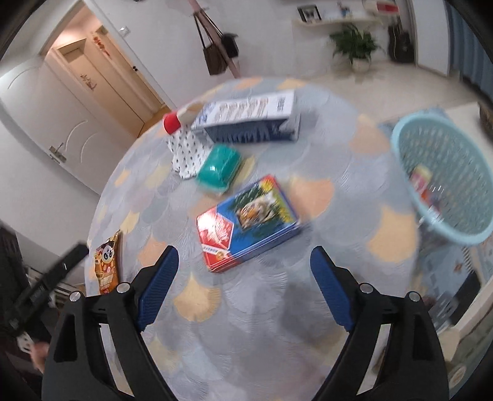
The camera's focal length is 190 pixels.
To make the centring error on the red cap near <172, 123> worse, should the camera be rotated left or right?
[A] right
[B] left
[A]
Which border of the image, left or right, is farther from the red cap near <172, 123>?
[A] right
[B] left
[A]
